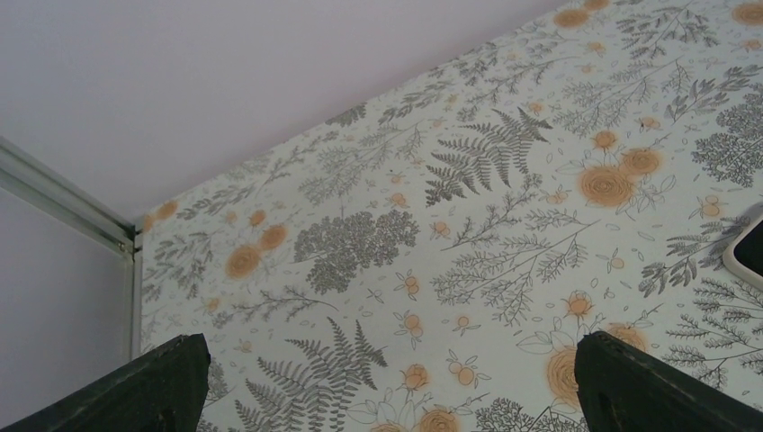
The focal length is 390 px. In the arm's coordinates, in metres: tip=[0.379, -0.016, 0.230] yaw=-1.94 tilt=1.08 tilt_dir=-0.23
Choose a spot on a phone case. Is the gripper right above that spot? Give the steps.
Phone case: at (738, 269)
Where the gripper would land: below the image
Offset right in the image ≈ 0.201 m
Offset up in the image ≈ 0.102 m
Image right, in the arm's axes = (cos(yaw), sin(yaw)) = (cos(-1.94), sin(-1.94)) = (-0.361, -0.933)
Image up, in the arm's axes = (-sin(yaw), cos(yaw)) = (0.933, -0.361)
Move = offset right × image right + offset up × image up = 0.201 × (-0.361, -0.933) + 0.102 × (0.933, -0.361) = (0.023, -0.224) m
Target = tip + move = (0.379, -0.016) + (0.023, -0.224) = (0.402, -0.240) m
Length of the move = √(0.023² + (-0.224)²) = 0.225 m
Lined up (within 0.02 m)? 0.225 ≥ 0.02, so no
